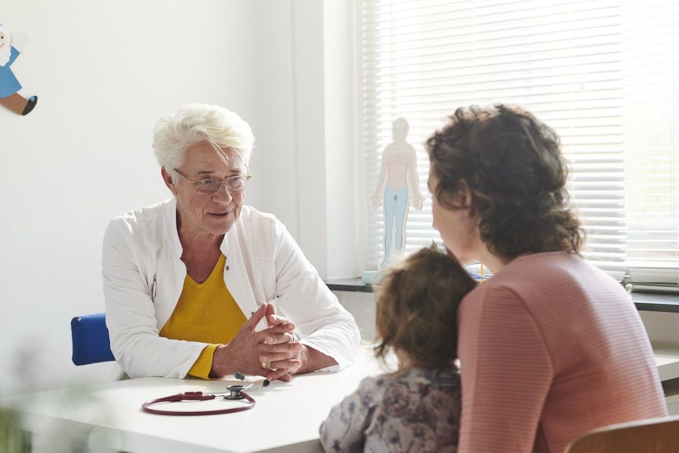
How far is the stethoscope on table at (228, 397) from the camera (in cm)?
180.8
